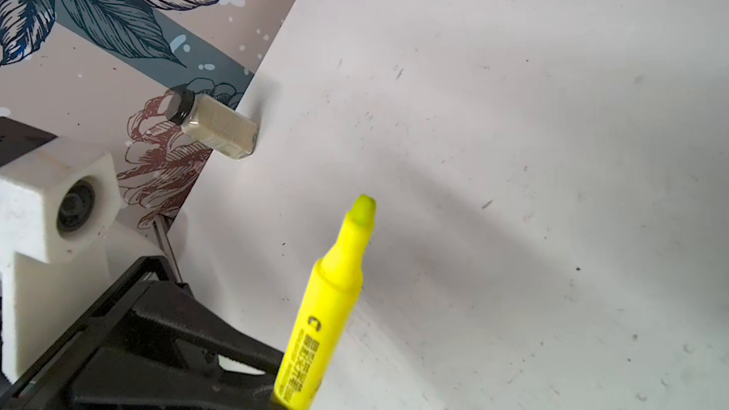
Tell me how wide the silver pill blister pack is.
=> No silver pill blister pack in view.
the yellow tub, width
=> Yellow tub not found.
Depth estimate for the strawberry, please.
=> No strawberry in this image.
